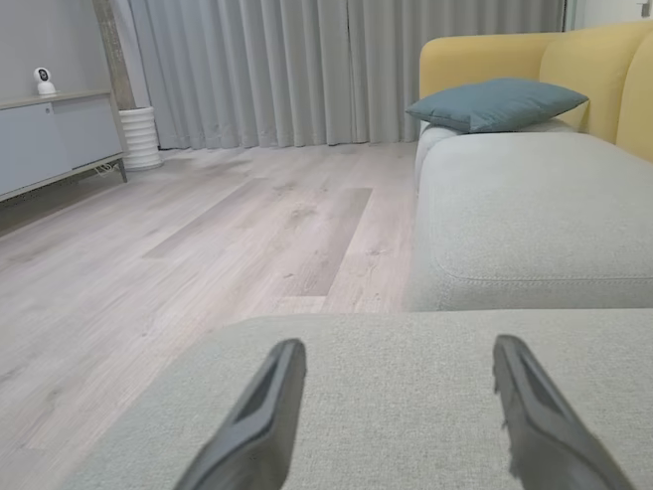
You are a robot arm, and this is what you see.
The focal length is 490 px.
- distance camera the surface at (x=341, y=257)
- roughly 163.6 cm
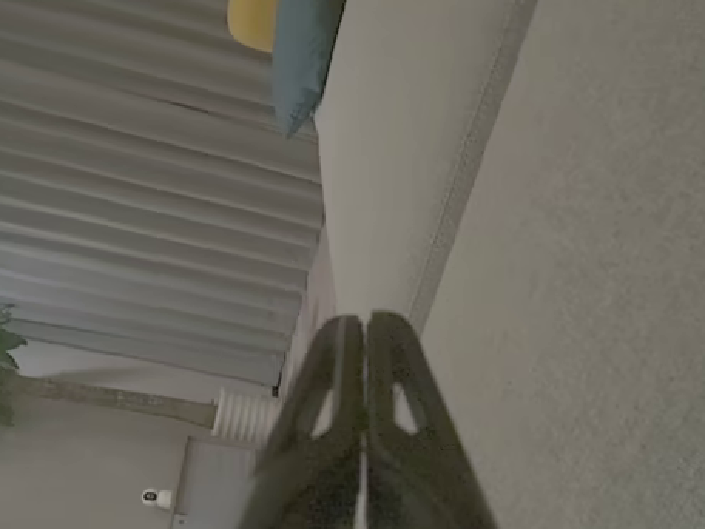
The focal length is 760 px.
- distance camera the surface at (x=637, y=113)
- roughly 26.3 cm
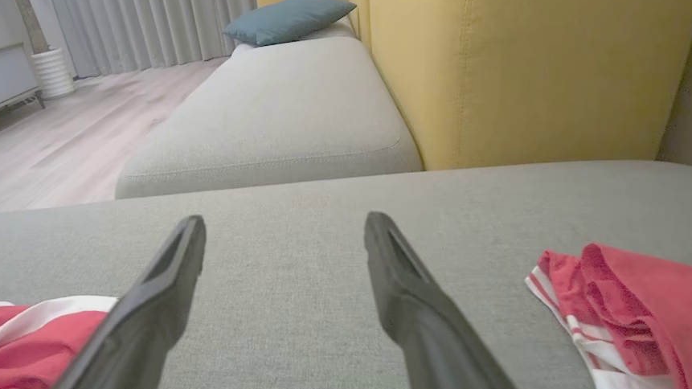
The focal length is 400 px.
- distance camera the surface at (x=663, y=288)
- roughly 24.9 cm
